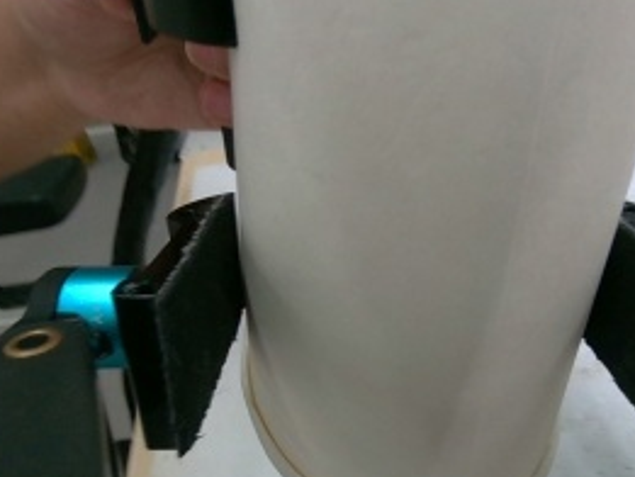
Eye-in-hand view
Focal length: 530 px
> Guess how far the spot at column 431, row 88 is from the lens. Measure in metres. No need to be exact. Tell me briefly.
Depth: 0.06 m.
> Please tell me the depth of the spot at column 458, row 264 as seen from the camera. Measure in metres. No need to be exact. Tell me briefly.
0.07 m or so.
> Guess how far the spot at column 507, row 431 is from the lens. Measure in metres. No need to be exact. Tell me briefly.
0.09 m, roughly.
> Is the spot at column 400, row 191 further away from the camera than the spot at column 149, row 110? True or false?
false
> The spot at column 507, row 431 from the spot at column 585, row 83, distance in metres? No need to be exact. Tell me briefly.
Roughly 0.06 m.
> Hey, which is nearer the camera, the spot at column 3, row 288 or the spot at column 585, row 83? Tell me briefly.
Looks like the spot at column 585, row 83.
